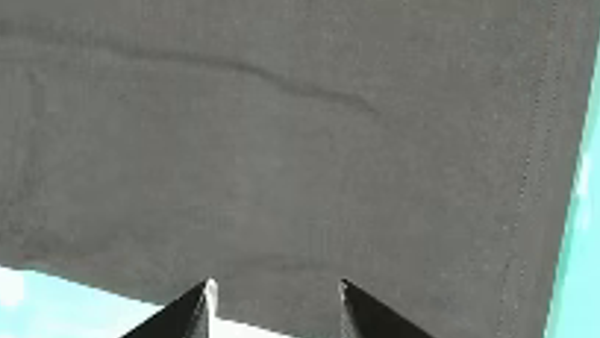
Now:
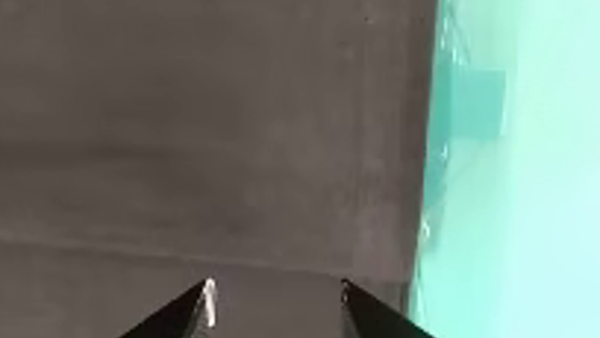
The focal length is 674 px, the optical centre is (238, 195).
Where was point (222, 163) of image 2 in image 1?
[466, 40]
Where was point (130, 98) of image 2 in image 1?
out of view
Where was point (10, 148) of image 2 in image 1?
[286, 16]
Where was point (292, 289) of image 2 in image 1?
[507, 162]
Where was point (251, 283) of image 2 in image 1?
[470, 153]
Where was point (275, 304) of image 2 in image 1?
[488, 175]
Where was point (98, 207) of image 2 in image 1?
[348, 72]
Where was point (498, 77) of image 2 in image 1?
out of view
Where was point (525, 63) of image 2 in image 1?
out of view
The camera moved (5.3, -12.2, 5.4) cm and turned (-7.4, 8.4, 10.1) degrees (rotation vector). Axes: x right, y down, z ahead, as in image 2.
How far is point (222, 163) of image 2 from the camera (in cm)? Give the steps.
Match in image 1: (466, 40)
Lens distortion: small
With the camera's turn undone = (466, 40) rotated by (7.4, -8.4, -10.1) degrees = (330, -77)
Parallax in y = -77 − 163 = -240 px
Pixels from centre = -77 − 195 = -272 px
Depth = (focal length × move down − pixels from centre × move ahead) ÷ parallax = (674 × (-12.2) − (-272) × 5.4) ÷ (-240) = (-8222.8 − (-1468.8)) ÷ (-240) = -6754 ÷ (-240) = 28.1 cm
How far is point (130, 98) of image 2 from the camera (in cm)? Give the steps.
Match in image 1: out of view, so can't triangulate
Depth ≈ 28.2 cm
